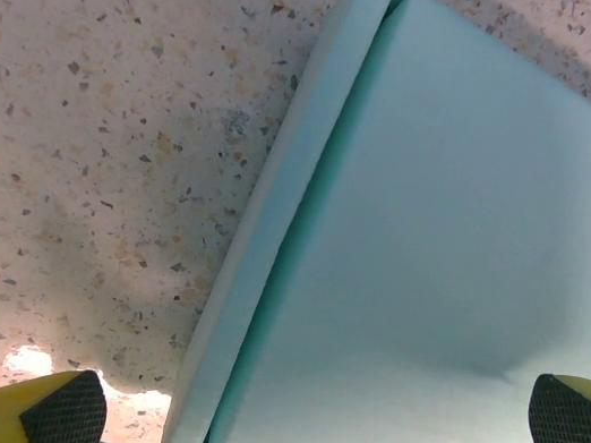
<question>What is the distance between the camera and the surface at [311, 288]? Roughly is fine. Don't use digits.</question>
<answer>nine centimetres</answer>
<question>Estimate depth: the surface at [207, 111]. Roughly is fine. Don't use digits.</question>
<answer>twelve centimetres</answer>
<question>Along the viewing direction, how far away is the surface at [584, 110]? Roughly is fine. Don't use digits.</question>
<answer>eleven centimetres</answer>
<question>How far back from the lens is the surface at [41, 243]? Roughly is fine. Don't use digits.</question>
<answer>eleven centimetres</answer>
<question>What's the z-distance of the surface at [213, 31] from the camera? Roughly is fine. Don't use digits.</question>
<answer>eleven centimetres</answer>
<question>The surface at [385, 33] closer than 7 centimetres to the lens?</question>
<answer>no</answer>
